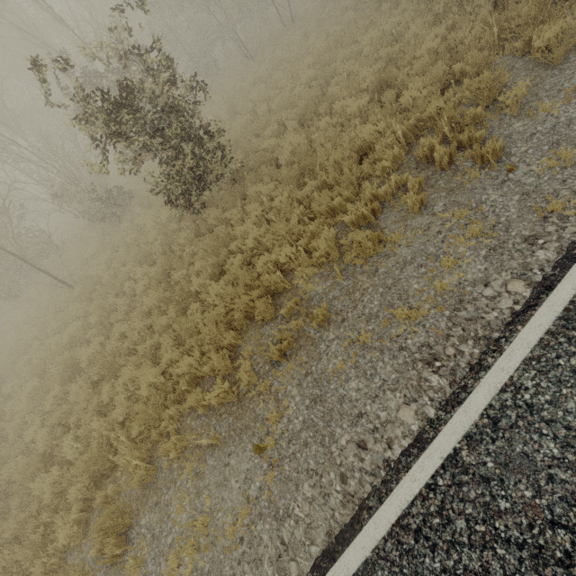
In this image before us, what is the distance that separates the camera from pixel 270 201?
7.99 metres

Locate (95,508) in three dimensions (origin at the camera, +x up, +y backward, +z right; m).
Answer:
(-4.01, -5.25, -3.51)

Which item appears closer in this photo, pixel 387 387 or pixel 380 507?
pixel 380 507

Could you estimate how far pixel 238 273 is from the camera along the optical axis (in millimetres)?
6336

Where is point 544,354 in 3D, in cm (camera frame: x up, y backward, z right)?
(-65, -283, 252)

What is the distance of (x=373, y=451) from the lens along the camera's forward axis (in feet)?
10.8

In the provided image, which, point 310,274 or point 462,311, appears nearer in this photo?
point 462,311

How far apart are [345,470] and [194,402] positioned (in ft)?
9.09

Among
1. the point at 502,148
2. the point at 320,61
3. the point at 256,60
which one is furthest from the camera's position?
the point at 256,60

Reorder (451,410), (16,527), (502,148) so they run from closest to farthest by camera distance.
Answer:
(451,410)
(502,148)
(16,527)

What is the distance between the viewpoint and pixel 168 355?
6.16 meters

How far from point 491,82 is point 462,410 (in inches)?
222

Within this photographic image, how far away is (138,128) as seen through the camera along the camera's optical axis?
6828 mm

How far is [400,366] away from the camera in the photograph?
3672mm

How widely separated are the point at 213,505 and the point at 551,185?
6363 millimetres

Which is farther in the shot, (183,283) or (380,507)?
(183,283)

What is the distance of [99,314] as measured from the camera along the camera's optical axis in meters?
9.20

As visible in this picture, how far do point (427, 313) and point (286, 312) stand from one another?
7.52 ft

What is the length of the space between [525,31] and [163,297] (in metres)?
9.73

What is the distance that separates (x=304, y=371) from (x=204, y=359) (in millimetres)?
2146

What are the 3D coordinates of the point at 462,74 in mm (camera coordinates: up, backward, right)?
(4665, -6285, 3801)

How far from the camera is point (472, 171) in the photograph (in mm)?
4613

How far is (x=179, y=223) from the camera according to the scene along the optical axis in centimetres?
1052
